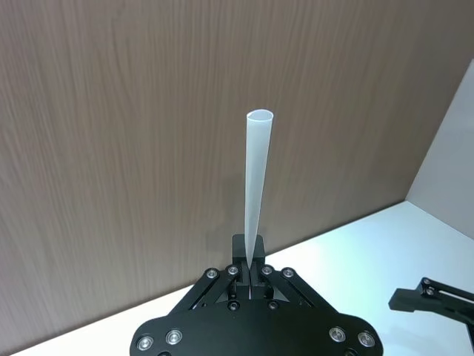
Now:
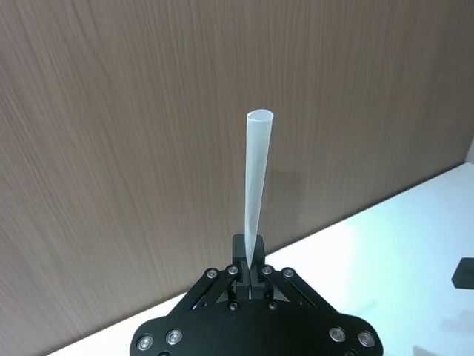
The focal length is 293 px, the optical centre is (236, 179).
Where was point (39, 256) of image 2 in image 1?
[35, 255]
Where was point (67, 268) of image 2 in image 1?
[58, 267]
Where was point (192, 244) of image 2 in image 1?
[174, 252]
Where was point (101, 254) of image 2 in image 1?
[92, 256]
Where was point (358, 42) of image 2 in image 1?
[336, 95]
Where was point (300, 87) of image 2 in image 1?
[285, 127]
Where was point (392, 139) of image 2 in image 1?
[352, 174]
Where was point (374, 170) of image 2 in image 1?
[334, 200]
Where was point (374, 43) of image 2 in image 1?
[347, 97]
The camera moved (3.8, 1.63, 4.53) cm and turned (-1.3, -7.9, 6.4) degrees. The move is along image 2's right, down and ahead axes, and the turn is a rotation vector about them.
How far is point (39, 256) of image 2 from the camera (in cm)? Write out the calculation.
In image 1: (35, 255)
Lens distortion: small
Corrected for the turn = (35, 255) rotated by (1.3, 7.9, -6.4) degrees = (99, 260)
Parallax in x = 99 - 39 = 60 px
Pixels from centre = 99 - 236 = -137 px
Depth = (focal length · move right - pixels from centre · move ahead) / parallax = (293 · 3.8 - (-137) · 4.53) / 60 = (1113.4 - (-620.61)) / 60 = 1734.01 / 60 = 28.9 cm
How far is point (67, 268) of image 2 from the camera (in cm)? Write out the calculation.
In image 1: (58, 267)
Lens distortion: small
Corrected for the turn = (58, 267) rotated by (1.3, 7.9, -6.4) degrees = (120, 270)
Parallax in x = 120 - 67 = 53 px
Pixels from centre = 120 - 236 = -116 px
Depth = (focal length · move right - pixels from centre · move ahead) / parallax = (293 · 3.8 - (-116) · 4.53) / 53 = (1113.4 - (-525.48)) / 53 = 1638.88 / 53 = 30.9 cm
